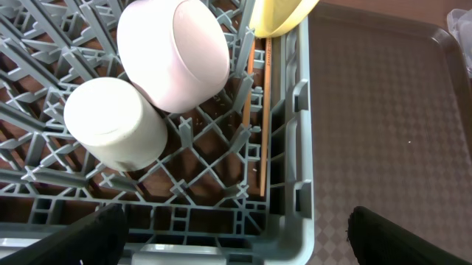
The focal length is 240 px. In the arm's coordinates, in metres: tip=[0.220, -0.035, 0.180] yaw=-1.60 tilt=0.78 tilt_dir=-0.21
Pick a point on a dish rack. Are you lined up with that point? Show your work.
Dish rack: pixel (199, 213)
Where the gripper would land if it went straight down: (207, 212)
Offset right in the image ≈ -0.009 m
Offset up in the image ≈ 0.000 m
Image right, in the arm's axes = (cos(yaw), sin(yaw)) = (cos(-1.60), sin(-1.60)) = (-0.029, -1.000)
Image up, in the arm's axes = (-sin(yaw), cos(yaw)) = (1.000, -0.029)
Move = offset right × image right + offset up × image up = -0.009 × (-0.029, -1.000) + 0.000 × (1.000, -0.029) = (0.000, 0.009) m
New position = tip + move = (0.220, -0.035) + (0.000, 0.009) = (0.220, -0.026) m
Distance to move = √(0.000² + 0.009²) = 0.009 m
Lined up (within 0.02 m)? 0.009 < 0.02, so yes
